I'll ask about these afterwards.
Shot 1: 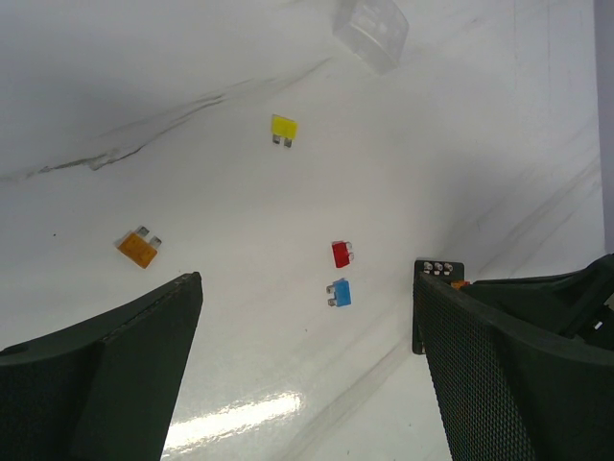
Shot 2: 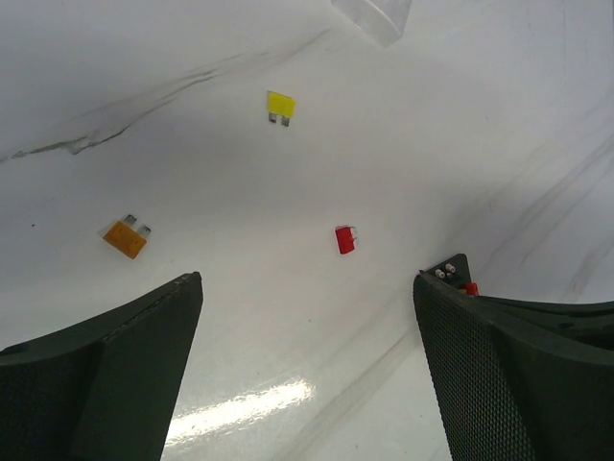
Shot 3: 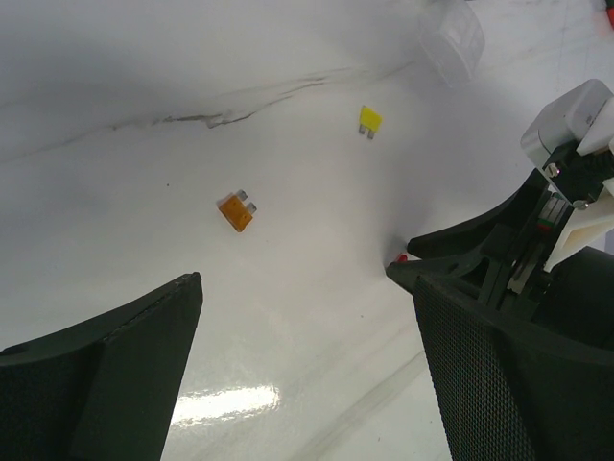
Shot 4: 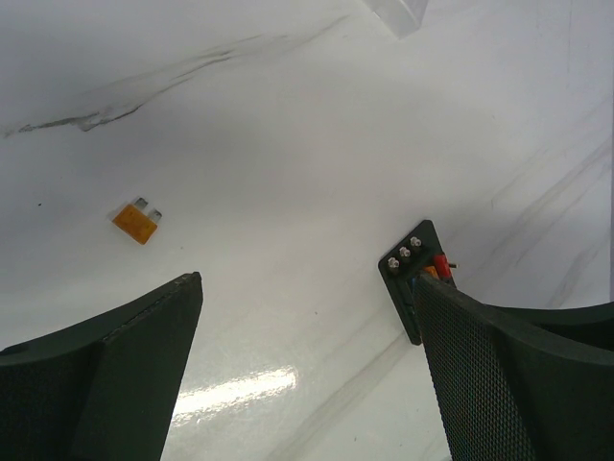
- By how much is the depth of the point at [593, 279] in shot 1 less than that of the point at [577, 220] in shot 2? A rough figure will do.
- 271 millimeters.
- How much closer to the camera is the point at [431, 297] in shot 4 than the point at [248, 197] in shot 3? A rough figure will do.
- 101 millimeters.
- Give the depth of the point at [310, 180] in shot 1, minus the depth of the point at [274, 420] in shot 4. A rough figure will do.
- 44 millimeters.
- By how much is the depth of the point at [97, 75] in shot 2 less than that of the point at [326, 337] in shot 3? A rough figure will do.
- 71 millimeters.
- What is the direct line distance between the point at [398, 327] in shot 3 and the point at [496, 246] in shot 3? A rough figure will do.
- 144 millimeters.
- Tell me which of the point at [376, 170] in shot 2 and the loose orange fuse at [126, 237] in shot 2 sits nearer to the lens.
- The loose orange fuse at [126, 237] in shot 2.
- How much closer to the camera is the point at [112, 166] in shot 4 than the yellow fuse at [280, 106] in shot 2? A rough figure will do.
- 68 millimeters.
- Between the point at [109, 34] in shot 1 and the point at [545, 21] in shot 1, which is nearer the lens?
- The point at [109, 34] in shot 1.
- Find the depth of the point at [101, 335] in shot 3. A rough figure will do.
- 88 millimeters.
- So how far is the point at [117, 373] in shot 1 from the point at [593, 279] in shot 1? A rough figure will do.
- 255 millimeters.
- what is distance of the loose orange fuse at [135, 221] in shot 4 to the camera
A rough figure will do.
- 192 millimeters.
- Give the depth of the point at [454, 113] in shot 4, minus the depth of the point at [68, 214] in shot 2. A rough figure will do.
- 155 millimeters.
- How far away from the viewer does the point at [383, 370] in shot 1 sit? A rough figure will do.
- 319 millimeters.
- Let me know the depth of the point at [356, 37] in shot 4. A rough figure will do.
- 274 millimeters.
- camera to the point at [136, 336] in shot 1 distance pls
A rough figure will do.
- 102 millimeters.
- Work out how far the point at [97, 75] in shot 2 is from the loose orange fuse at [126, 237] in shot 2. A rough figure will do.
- 87 millimeters.
